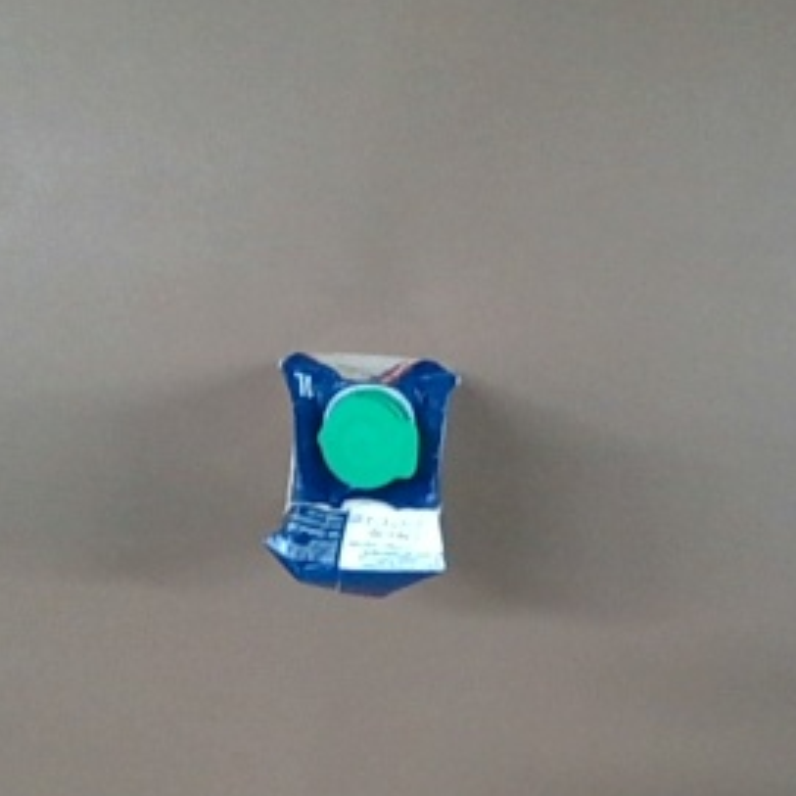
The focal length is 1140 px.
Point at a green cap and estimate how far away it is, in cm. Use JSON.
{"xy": [368, 436], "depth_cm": 37.3}
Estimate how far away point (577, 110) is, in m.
0.544
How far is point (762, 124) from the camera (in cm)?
54.2
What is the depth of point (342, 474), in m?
0.379
